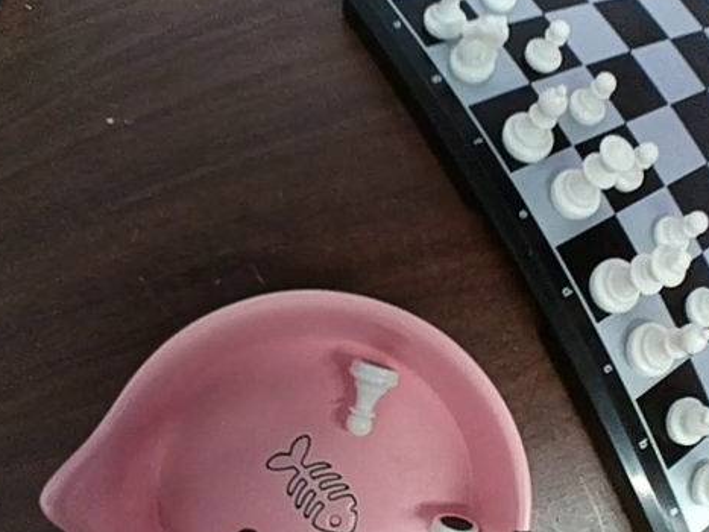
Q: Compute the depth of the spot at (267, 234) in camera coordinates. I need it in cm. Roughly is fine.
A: 19 centimeters
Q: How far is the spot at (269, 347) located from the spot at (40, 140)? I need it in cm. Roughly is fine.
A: 15 centimeters
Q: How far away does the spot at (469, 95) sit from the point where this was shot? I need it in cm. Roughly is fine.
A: 19 centimeters
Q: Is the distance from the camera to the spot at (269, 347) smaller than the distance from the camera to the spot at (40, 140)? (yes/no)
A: yes
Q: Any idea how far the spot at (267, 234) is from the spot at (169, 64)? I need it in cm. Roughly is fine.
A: 10 centimeters
